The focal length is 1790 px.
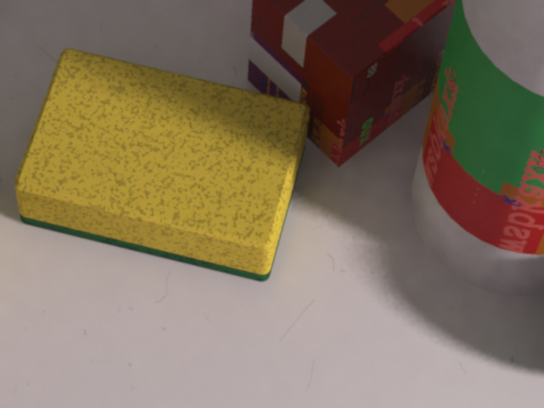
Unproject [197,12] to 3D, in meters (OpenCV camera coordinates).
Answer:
(-0.033, -0.086, 0.801)

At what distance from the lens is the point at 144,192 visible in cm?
72.0

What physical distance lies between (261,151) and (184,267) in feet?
0.192

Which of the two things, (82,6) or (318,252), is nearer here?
(318,252)

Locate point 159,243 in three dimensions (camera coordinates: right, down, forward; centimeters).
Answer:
(-4.6, 1.6, 73.2)

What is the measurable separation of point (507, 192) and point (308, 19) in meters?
0.110

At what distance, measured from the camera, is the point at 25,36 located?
791 mm

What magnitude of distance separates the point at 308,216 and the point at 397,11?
0.098 metres

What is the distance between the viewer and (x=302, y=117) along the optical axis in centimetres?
73.9

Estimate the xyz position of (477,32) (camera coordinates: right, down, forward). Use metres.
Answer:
(0.070, -0.059, 0.612)

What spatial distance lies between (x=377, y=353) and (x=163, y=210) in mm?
105

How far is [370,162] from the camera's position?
0.770 meters

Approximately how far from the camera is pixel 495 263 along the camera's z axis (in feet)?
2.365

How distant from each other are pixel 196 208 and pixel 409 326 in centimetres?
10.1

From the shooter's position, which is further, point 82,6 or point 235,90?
point 82,6

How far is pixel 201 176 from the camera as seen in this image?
72.5 centimetres

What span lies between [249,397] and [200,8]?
18.7cm

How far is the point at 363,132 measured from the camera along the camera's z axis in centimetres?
75.7

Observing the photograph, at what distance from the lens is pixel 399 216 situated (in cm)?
75.8

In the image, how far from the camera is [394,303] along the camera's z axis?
0.739 m
